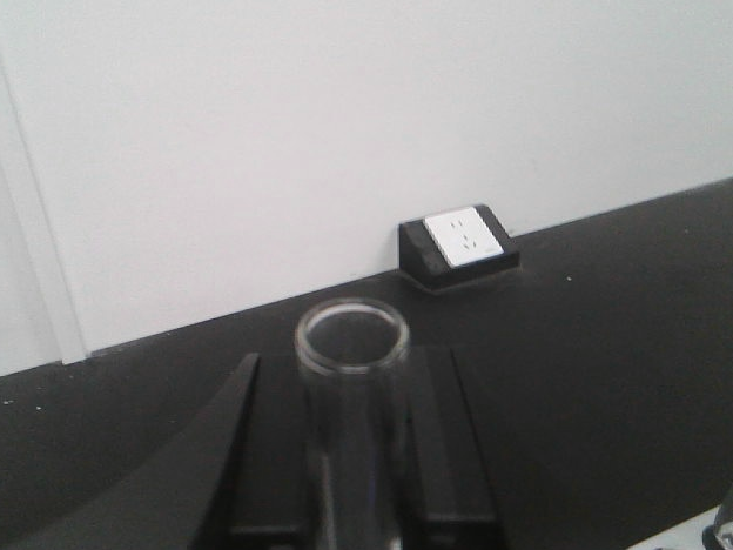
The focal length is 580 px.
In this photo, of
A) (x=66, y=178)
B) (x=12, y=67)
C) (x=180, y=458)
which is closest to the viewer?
(x=180, y=458)

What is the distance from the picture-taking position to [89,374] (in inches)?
24.93

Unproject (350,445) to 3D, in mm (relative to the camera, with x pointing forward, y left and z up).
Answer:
(94, 2, -27)

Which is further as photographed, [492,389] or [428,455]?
[492,389]

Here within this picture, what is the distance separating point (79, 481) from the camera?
1.617 ft

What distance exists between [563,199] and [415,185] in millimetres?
287

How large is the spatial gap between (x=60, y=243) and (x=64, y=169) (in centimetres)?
8.0

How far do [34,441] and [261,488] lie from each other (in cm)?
55.6

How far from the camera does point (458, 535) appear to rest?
0.08 meters

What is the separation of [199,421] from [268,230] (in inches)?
25.37

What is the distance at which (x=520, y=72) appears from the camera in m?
0.81

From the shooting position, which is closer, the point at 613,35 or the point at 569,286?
the point at 569,286

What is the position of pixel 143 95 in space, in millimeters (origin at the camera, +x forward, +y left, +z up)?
(600, 234, 188)

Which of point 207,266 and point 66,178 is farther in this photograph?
point 207,266

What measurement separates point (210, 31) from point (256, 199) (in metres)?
0.20

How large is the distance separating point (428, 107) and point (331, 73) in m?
0.15

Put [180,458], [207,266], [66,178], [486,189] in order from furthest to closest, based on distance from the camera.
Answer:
[486,189], [207,266], [66,178], [180,458]

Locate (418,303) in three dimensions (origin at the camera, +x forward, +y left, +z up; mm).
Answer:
(744, -67, -37)

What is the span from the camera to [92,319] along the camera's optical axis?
2.173 ft

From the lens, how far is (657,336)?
65.6 centimetres

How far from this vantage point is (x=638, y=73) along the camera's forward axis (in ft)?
3.01

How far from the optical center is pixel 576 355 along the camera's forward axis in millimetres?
630

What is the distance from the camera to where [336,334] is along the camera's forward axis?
0.09 m
